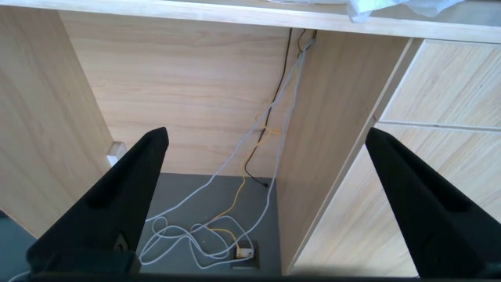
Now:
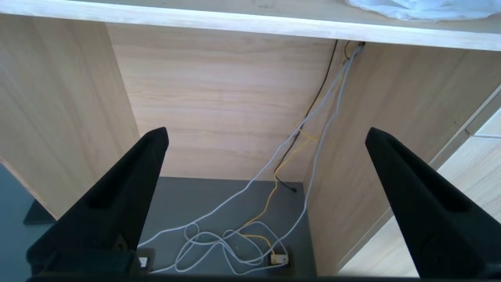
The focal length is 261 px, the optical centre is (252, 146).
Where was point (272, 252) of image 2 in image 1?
[236, 246]
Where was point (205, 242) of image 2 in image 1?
[172, 235]
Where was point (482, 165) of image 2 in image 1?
hidden
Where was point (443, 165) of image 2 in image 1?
[358, 154]
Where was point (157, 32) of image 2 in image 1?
[113, 25]
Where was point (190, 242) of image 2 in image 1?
[157, 235]
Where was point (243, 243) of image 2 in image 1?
[209, 237]
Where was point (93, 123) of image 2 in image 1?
[46, 114]
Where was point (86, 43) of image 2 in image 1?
[35, 34]
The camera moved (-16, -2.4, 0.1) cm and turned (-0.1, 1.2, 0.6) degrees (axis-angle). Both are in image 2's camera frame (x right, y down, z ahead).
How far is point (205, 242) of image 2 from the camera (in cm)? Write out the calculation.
Match in image 1: (172, 235)
Lens distortion: small
With the camera's turn undone = (172, 235) rotated by (0.1, -1.2, -0.6) degrees = (167, 236)
Disparity in x = 167 − 205 = -38 px
Pixels from centre = 167 − 252 = -85 px
Depth = (focal length × move right − pixels from centre × move ahead) / disparity = (261 × (-16) − (-85) × 0.1) / (-38) = (-4176 − (-8.5)) / (-38) = -4167.5 / (-38) = 109.7 cm
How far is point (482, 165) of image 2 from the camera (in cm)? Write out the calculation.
Match in image 1: hidden, so can't triangulate
Depth by eye ≈ 45.7 cm
